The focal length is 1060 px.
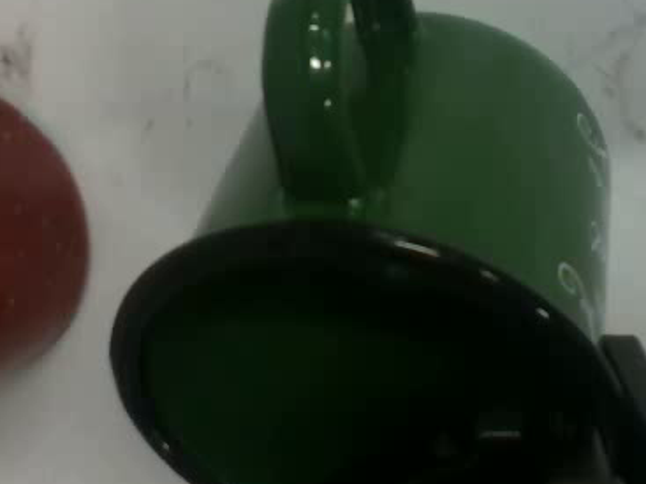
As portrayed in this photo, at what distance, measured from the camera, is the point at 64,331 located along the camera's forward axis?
331 millimetres

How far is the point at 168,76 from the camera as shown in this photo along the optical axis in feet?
0.995

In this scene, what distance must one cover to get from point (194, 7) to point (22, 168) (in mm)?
65

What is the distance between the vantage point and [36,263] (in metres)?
0.301

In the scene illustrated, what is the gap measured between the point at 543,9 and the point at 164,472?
0.593 feet

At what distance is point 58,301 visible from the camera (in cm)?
31.6

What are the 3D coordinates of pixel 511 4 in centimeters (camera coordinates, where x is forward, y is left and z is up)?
(26.7, -4.8, 6.1)

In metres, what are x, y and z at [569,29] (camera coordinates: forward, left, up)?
(0.263, -0.062, 0.054)

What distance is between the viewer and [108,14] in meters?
0.305

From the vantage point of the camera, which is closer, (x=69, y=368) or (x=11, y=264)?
(x=11, y=264)

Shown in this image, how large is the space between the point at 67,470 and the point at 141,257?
0.077 m

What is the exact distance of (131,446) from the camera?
338 millimetres

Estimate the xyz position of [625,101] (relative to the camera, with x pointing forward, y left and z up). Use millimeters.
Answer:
(263, -76, 36)

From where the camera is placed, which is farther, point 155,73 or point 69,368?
point 69,368

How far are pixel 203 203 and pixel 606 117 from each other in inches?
4.59

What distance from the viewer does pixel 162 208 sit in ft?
1.030

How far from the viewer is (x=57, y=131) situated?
31.9 centimetres

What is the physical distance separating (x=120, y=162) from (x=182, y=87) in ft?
0.100

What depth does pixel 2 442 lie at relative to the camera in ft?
1.161

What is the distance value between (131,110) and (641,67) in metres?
0.143
